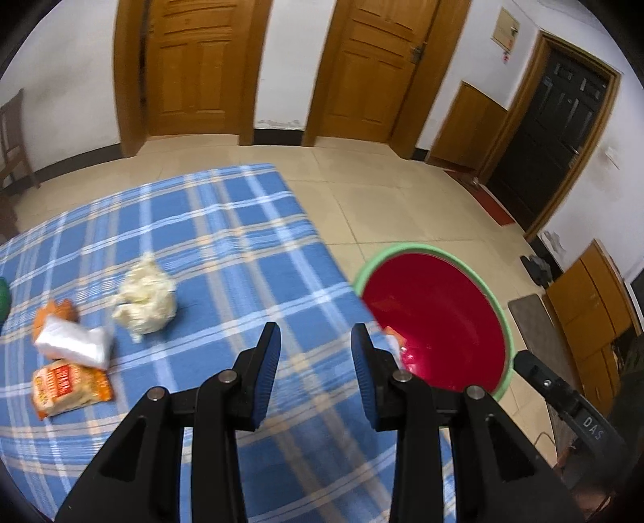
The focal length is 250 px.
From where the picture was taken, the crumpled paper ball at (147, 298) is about 5.9 inches away.
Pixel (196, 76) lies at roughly 47.0 inches from the camera.
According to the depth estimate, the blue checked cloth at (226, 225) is 10.2 inches from the camera.
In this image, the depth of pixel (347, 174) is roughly 59.4 inches.
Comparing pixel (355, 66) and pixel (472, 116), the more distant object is pixel (472, 116).
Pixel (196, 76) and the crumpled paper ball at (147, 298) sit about 73.5 inches from each other.
